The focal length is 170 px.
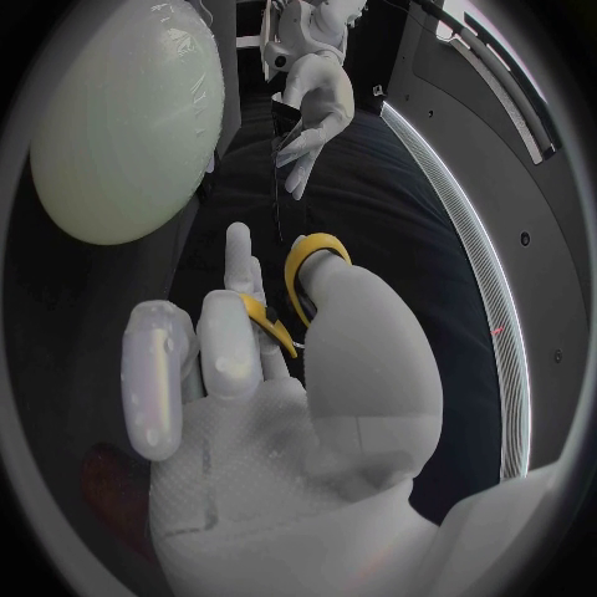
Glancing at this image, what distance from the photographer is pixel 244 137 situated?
1.023 m

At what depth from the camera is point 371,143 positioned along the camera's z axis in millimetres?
1211

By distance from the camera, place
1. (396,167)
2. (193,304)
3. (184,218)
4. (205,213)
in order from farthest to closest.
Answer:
1. (396,167)
2. (205,213)
3. (193,304)
4. (184,218)

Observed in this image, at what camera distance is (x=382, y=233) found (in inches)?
31.77

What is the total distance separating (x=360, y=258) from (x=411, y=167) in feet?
4.215

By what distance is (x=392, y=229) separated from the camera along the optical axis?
32.73 inches

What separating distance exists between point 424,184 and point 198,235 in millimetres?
1791

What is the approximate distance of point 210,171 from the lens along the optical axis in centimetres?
33.5

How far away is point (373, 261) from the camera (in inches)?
28.84

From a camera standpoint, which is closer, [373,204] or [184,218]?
[184,218]

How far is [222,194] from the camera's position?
0.756 meters

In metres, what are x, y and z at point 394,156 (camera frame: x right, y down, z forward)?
(0.970, -1.084, 1.211)

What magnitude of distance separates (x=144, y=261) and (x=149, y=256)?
0.043 ft

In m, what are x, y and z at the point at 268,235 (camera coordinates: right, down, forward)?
(-0.108, -0.212, 0.693)

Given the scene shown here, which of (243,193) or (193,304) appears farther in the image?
(243,193)

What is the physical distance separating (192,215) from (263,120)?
1.404m

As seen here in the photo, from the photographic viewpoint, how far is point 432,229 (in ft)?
2.984

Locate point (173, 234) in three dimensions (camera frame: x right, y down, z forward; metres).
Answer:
(-0.225, -0.095, 0.259)

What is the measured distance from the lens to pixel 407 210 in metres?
0.922

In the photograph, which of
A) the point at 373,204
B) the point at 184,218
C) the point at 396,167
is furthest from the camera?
the point at 396,167

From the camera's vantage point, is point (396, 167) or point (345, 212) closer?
point (345, 212)

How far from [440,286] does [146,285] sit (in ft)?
4.016

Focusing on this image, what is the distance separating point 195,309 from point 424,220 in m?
1.417
